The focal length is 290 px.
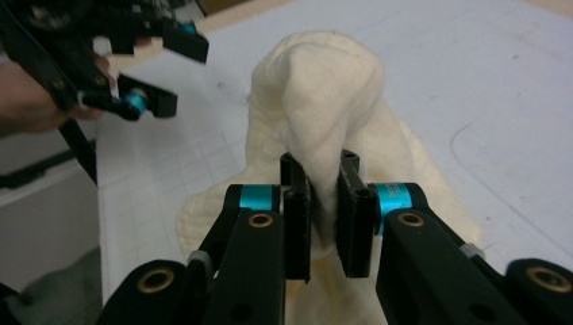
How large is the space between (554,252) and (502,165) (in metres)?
0.07

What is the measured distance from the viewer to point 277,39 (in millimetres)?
376

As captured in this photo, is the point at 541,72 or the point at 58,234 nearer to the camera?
the point at 541,72

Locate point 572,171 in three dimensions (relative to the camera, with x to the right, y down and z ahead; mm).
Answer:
(199, 6, 204)

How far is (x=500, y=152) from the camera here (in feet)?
0.73

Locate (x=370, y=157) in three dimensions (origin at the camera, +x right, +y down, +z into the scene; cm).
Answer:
(3.6, -0.2, 12.5)

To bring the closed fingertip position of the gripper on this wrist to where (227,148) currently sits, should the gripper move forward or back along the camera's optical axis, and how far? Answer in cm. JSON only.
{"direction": "forward", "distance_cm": 15.9}

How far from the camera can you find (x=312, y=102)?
0.09m

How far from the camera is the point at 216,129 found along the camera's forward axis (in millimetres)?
290

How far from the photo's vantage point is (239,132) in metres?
0.28

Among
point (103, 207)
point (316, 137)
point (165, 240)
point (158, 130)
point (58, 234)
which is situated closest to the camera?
point (316, 137)

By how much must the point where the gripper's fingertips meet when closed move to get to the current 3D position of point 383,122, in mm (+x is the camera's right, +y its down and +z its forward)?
(36, -25, 24)

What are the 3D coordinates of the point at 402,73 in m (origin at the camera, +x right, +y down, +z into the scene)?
(0.117, -0.089, 0.296)

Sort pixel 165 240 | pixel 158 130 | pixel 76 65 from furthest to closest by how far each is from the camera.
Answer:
1. pixel 158 130
2. pixel 165 240
3. pixel 76 65

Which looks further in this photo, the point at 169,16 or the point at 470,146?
the point at 169,16

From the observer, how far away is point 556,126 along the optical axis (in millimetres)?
228

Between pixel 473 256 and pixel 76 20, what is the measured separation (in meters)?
0.26

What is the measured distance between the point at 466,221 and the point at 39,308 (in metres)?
0.37

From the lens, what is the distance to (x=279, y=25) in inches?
15.76

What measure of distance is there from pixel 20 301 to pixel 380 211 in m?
0.39

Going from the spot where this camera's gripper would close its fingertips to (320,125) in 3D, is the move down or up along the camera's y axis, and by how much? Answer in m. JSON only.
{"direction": "up", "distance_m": 0.018}

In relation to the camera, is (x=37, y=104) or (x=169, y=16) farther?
(x=169, y=16)

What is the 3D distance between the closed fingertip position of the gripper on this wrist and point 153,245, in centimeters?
16.4

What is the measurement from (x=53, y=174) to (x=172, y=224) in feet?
4.37

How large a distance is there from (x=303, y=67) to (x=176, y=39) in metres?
0.20

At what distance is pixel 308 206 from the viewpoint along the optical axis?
7.7 cm

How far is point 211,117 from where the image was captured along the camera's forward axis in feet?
0.99
